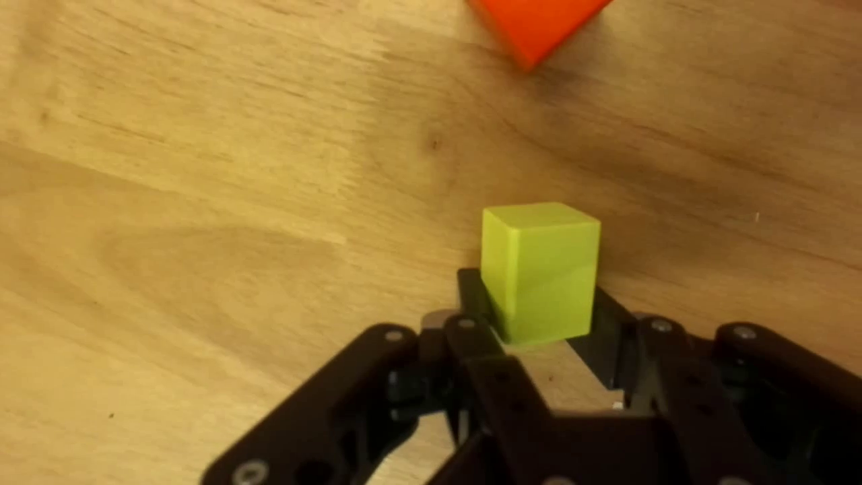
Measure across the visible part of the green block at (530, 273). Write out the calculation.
Physical size ≈ 3.4 cm
Opposite edges: (481, 273), (595, 273)
Apparent size = 595 − 481 = 114 px
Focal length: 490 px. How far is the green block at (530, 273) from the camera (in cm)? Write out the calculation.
Distance = focal length × physical size ÷ apparent size = 490 × 3.4 ÷ 114 = 14.6 cm
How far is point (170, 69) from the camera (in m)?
0.17
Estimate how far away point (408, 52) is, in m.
0.16
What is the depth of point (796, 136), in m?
0.15
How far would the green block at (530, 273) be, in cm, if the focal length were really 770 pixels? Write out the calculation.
Distance = focal length × physical size ÷ apparent size = 770 × 3.4 ÷ 114 = 23.0 cm
